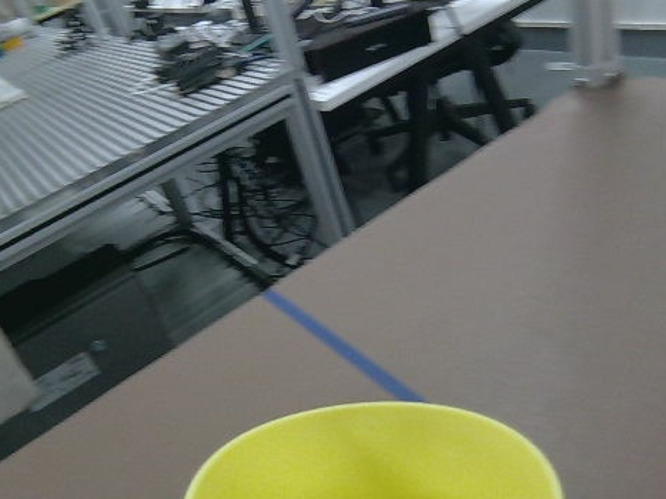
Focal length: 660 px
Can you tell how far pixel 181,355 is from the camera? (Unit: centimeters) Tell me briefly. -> Pixel 181,355 has a depth from the camera of 47.6 cm.
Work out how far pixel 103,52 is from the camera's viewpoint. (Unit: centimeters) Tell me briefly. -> The z-distance from the camera to pixel 103,52 is 143.7 cm.
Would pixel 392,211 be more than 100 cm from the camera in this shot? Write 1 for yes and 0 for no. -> 0
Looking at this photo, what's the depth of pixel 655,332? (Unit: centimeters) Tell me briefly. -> Along the camera's viewing axis, pixel 655,332 is 37.2 cm out.
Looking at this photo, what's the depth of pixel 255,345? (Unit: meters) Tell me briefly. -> The depth of pixel 255,345 is 0.460 m.
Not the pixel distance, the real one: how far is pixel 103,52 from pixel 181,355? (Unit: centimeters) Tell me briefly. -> distance from pixel 103,52 to pixel 181,355 is roughly 115.5 cm
